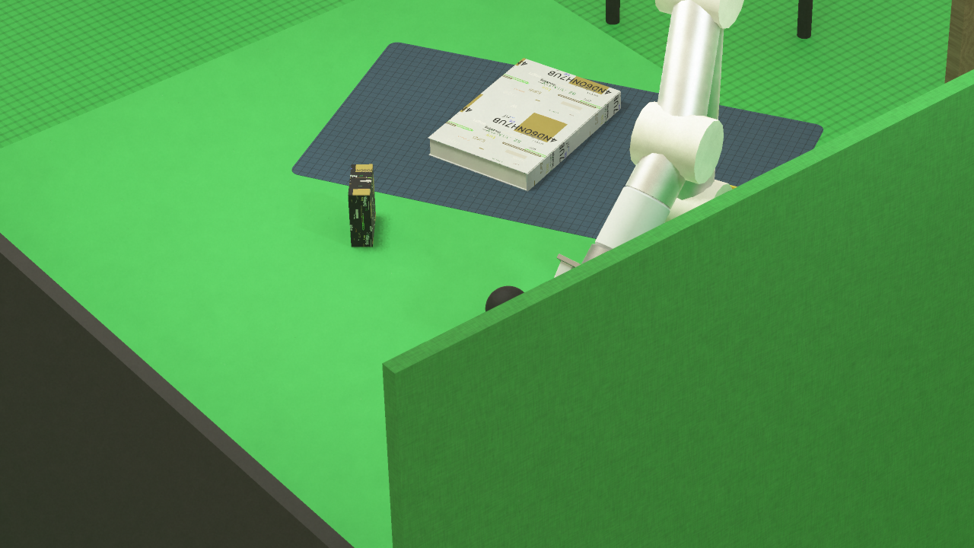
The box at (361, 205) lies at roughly 3.63 m from the camera.
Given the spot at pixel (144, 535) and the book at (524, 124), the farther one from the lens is the book at (524, 124).
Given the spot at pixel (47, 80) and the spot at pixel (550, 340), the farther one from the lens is the spot at pixel (47, 80).
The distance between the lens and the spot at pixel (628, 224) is 3.19 m.
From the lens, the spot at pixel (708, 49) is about 3.22 m away.
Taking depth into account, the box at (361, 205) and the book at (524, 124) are 0.32 m apart.
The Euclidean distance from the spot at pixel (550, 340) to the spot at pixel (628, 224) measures 0.45 m.
